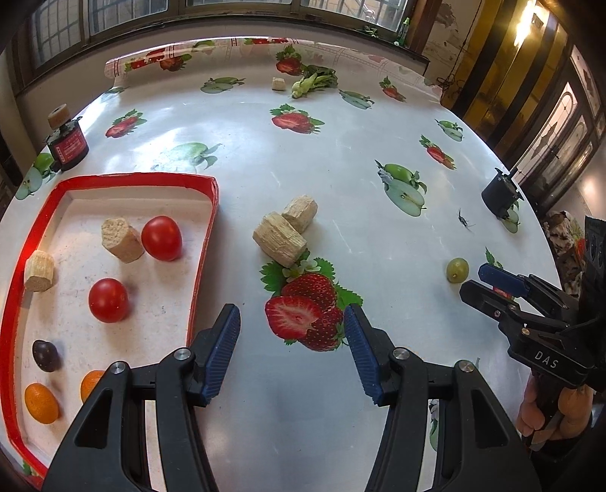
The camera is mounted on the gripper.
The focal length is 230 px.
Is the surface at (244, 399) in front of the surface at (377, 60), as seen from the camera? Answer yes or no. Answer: Yes.
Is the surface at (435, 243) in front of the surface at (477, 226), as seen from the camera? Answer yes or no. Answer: Yes.
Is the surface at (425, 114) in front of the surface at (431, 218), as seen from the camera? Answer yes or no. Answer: No.
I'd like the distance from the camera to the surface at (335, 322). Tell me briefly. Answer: From the viewpoint of this photo, the surface at (335, 322) is 16.4 cm away.
